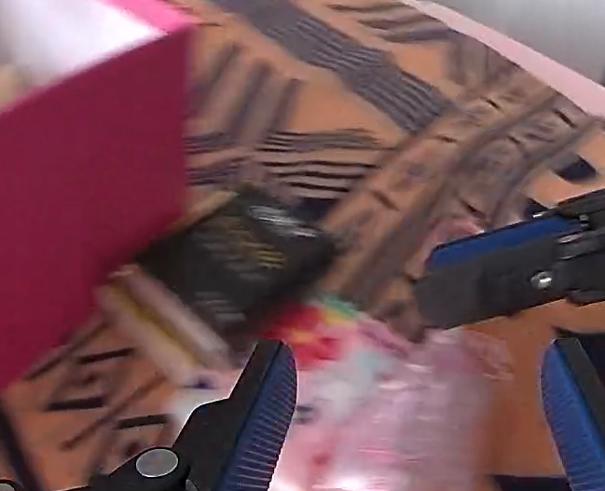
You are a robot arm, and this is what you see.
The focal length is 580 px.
**Which is the more faraway one, the point at (550, 472) or the point at (549, 166)?**
The point at (549, 166), by depth.

**How far does the camera sit from the point at (267, 303)? No need to be exact.**
The point at (267, 303) sits about 19 cm away.

**Calculate the distance from the point at (427, 483) to the point at (579, 417). No need to be exact.**
My estimate is 7 cm.

**For this image, determine the depth of the point at (119, 132). No need to be exact.**
That's 18 cm.

**Figure out the depth difference between the point at (331, 428) and the closer point at (579, 417)
No need to be exact.**
9 cm farther.

**What is the true 3D distance from the point at (267, 303) to the point at (550, 472)? No need to be exact.**
Estimated: 12 cm.

**If I drew a straight line from the point at (331, 428) to the point at (119, 132), how long would it be? No need to be exact.**
Somewhere around 12 cm.

**Find the depth of the point at (427, 483). No need to be exact.**
That's 14 cm.

